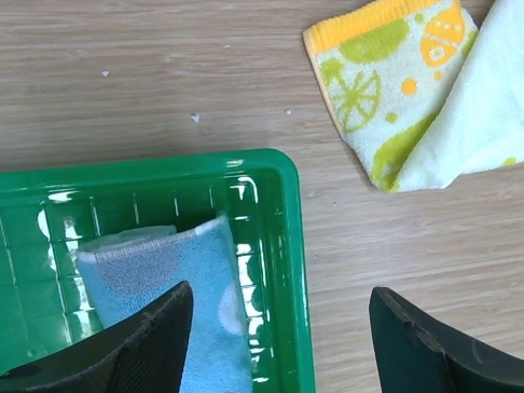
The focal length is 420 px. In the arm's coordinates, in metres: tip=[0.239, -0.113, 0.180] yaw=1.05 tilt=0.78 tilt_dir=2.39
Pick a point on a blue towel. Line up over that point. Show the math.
Blue towel: pixel (128, 268)
Where the gripper would land: (237, 237)
Gap right in the image ≈ -0.067 m
Gap up in the image ≈ -0.007 m
Image right, in the arm's axes = (cos(yaw), sin(yaw)) = (cos(1.05), sin(1.05)) = (0.498, 0.867)
Image up, in the arm's axes = (-sin(yaw), cos(yaw)) = (-0.867, 0.498)
Move = gap right × image right + gap up × image up = -0.067 × (0.498, 0.867) + (-0.007) × (-0.867, 0.498) = (-0.027, -0.062) m
Goal = tip + move = (0.239, -0.113) + (-0.027, -0.062) = (0.212, -0.175) m
Length of the move = √((-0.027)² + (-0.062)²) = 0.068 m
Lined up before moving (within 0.02 m)? 0.068 ≥ 0.02, so no
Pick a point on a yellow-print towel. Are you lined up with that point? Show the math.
Yellow-print towel: pixel (387, 59)
Where the gripper would land: (237, 237)
Gap right in the image ≈ 0.110 m
Gap up in the image ≈ 0.130 m
Image right, in the arm's axes = (cos(yaw), sin(yaw)) = (cos(1.05), sin(1.05)) = (0.498, 0.867)
Image up, in the arm's axes = (-sin(yaw), cos(yaw)) = (-0.867, 0.498)
Move = gap right × image right + gap up × image up = 0.110 × (0.498, 0.867) + 0.130 × (-0.867, 0.498) = (-0.058, 0.160) m
Goal = tip + move = (0.239, -0.113) + (-0.058, 0.160) = (0.181, 0.047) m
Length of the move = √((-0.058)² + 0.160²) = 0.170 m
Lined up (within 0.02 m)? 0.170 ≥ 0.02, so no
